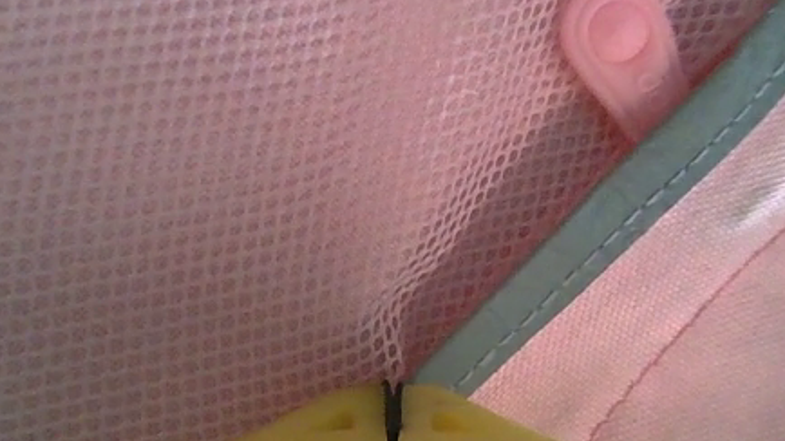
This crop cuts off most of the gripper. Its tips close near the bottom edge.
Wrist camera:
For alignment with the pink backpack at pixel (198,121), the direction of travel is left.
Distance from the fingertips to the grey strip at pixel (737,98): 6.9 centimeters.
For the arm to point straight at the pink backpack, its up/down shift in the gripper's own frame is 3.8 centimeters up.
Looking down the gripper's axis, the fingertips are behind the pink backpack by 1.3 centimeters.
